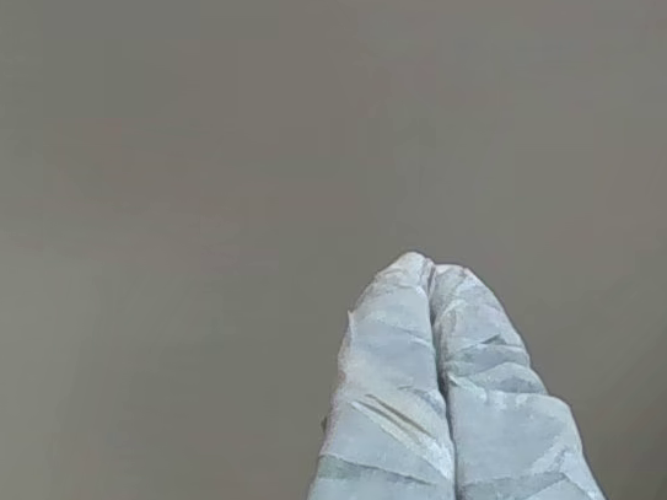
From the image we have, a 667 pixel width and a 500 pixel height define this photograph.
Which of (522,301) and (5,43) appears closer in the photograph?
(5,43)

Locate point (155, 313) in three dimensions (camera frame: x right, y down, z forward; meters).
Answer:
(-0.070, 0.026, 0.318)

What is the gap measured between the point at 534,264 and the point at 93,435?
21.4 cm

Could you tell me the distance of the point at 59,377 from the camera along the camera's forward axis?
0.318m

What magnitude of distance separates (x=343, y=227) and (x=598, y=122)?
116 millimetres

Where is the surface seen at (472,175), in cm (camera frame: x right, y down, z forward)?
(5.7, -3.0, 33.0)

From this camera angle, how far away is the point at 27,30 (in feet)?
0.797

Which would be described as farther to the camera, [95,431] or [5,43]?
[95,431]

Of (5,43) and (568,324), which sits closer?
(5,43)

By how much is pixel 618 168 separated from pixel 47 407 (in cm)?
26.5

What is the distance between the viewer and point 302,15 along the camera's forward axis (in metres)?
0.267

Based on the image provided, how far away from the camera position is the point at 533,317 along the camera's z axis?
1.302 feet

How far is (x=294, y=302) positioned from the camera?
1.112 ft

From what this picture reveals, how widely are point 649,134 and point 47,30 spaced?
0.245 m

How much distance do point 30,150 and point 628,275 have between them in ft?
0.950

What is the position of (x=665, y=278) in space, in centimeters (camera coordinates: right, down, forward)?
(17.6, 1.5, 41.8)

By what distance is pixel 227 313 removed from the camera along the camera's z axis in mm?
330

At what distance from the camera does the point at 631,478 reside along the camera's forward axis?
556 mm

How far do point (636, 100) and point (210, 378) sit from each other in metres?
0.216

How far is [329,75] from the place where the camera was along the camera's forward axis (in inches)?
11.15

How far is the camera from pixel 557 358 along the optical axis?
0.427m
